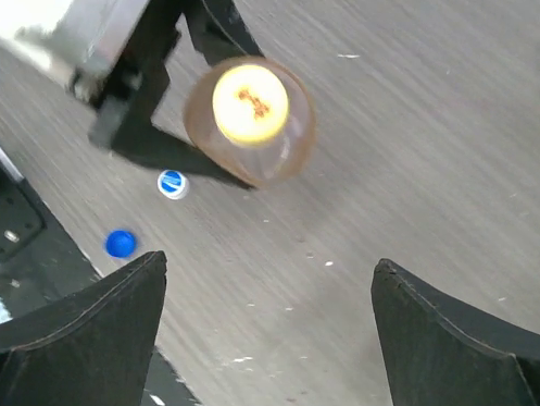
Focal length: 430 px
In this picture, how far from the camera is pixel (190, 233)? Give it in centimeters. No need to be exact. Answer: 46 cm
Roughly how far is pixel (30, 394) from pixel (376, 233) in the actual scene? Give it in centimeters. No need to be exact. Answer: 40 cm
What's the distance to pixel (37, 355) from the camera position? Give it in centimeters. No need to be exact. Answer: 7 cm
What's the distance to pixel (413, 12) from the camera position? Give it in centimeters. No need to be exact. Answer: 50 cm
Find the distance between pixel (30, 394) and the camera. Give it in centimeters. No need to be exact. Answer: 7 cm
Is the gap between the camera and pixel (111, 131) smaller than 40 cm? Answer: yes
